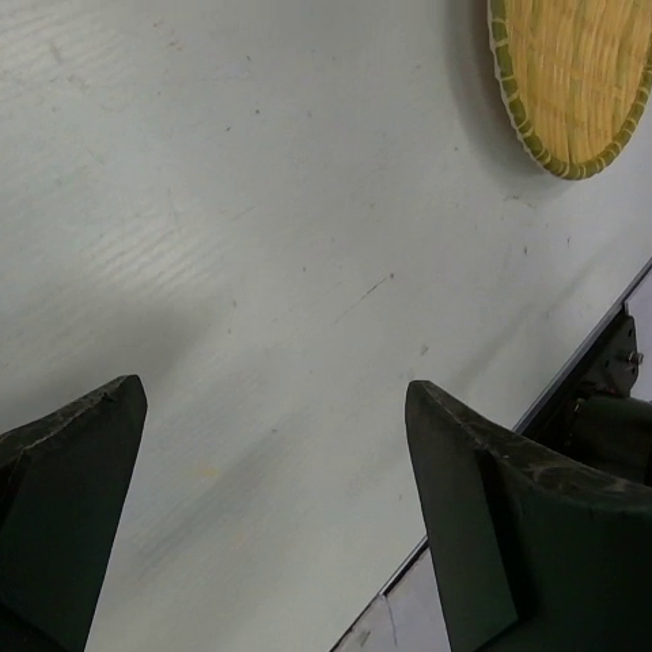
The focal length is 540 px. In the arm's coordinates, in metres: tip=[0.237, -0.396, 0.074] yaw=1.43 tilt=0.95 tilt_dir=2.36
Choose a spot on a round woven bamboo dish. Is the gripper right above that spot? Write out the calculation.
Round woven bamboo dish: at (575, 60)
Spot straight below the gripper: (182, 357)
Error right in the image ≈ 0.236 m
Error up in the image ≈ 0.139 m
Image right, in the arm's axes = (cos(yaw), sin(yaw)) = (cos(1.43), sin(1.43)) = (0.140, 0.990)
Image up, in the arm's axes = (-sin(yaw), cos(yaw)) = (-0.990, 0.140)
Move = error right × image right + error up × image up = 0.236 × (0.140, 0.990) + 0.139 × (-0.990, 0.140) = (-0.105, 0.253) m
Goal = tip + move = (0.237, -0.396) + (-0.105, 0.253) = (0.132, -0.143) m
Distance to move = √((-0.105)² + 0.253²) = 0.274 m
Lined up (within 0.02 m)? 0.274 ≥ 0.02, so no
